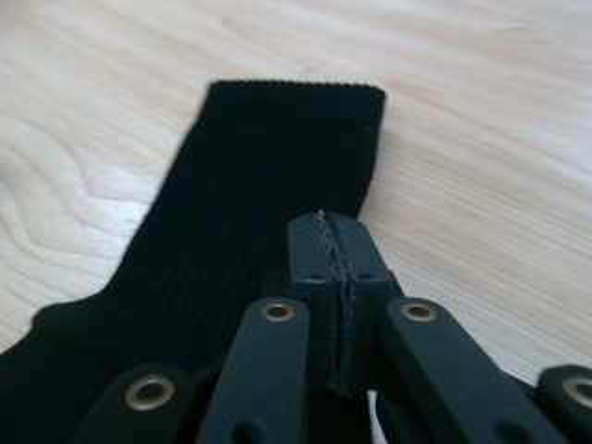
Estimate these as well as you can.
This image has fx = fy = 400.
- Camera distance of the sock near (248, 185)? Use a full sentence.
- The distance between the camera and the sock near (248, 185) comes out to 12.9 cm.
- Checking: how far is the spot at (63, 370) from my camera right now? Use a full sentence.
- The distance between the lens and the spot at (63, 370) is 9.1 cm.
- What's the range from the camera to the spot at (591, 248)? Use a full sentence.
- From the viewpoint of this photo, the spot at (591, 248) is 12.9 cm away.
